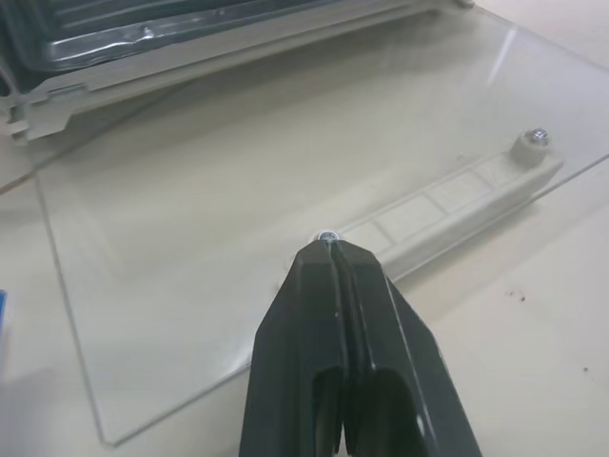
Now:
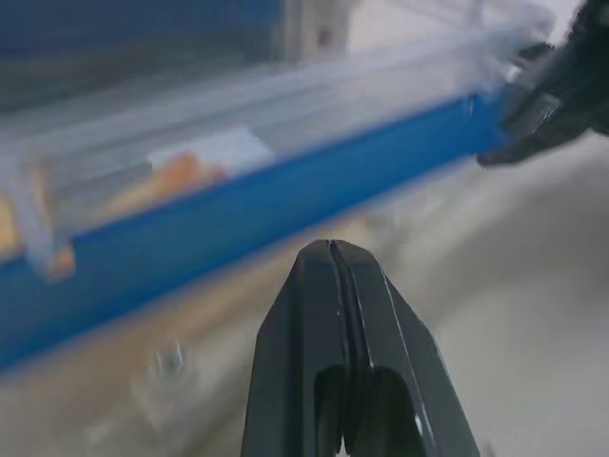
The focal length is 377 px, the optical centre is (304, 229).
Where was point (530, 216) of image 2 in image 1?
out of view
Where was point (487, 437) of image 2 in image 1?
out of view
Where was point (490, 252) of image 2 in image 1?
out of view
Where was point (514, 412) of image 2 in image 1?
out of view
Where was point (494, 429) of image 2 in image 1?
out of view
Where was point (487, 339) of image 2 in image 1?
out of view
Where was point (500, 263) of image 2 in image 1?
out of view
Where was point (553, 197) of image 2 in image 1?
out of view
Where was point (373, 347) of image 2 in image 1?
on the gripper
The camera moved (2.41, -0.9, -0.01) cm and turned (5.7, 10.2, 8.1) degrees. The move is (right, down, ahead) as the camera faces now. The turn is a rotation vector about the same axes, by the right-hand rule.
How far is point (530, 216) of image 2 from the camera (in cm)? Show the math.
Match in image 1: out of view, so can't triangulate
Estimated depth ≈ 18.8 cm
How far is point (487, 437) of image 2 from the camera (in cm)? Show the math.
Match in image 1: out of view, so can't triangulate
Estimated depth ≈ 12.0 cm
